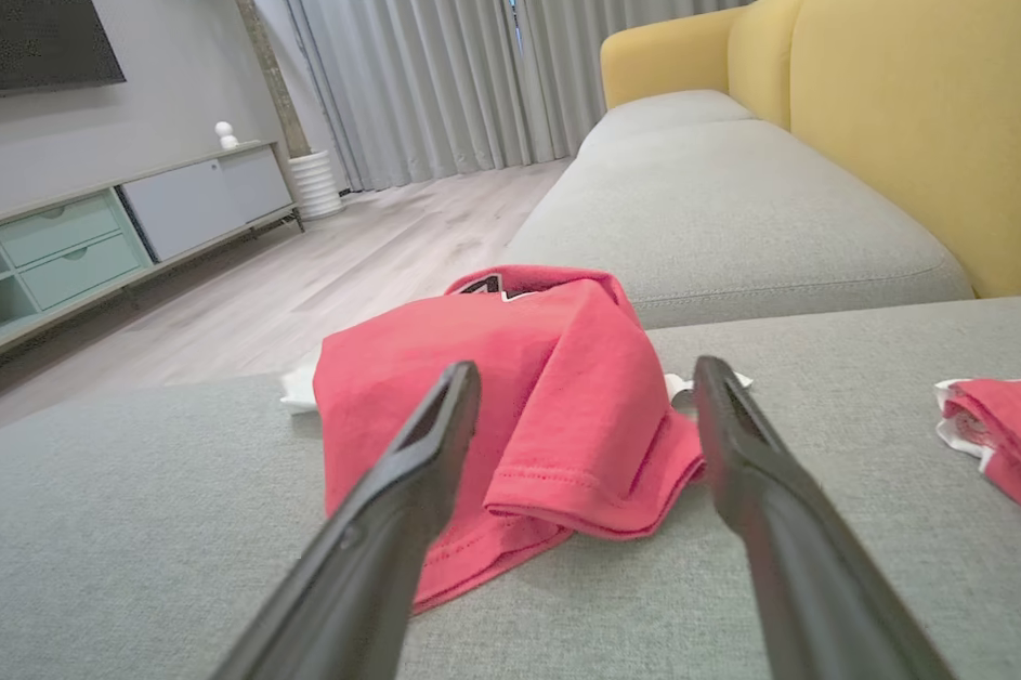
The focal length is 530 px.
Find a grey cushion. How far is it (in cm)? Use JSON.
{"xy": [738, 232], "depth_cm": 60.9}
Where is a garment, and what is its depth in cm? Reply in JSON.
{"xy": [585, 456], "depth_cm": 21.2}
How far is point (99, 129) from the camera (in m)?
2.184
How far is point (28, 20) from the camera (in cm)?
186.3
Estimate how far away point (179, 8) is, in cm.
258.4
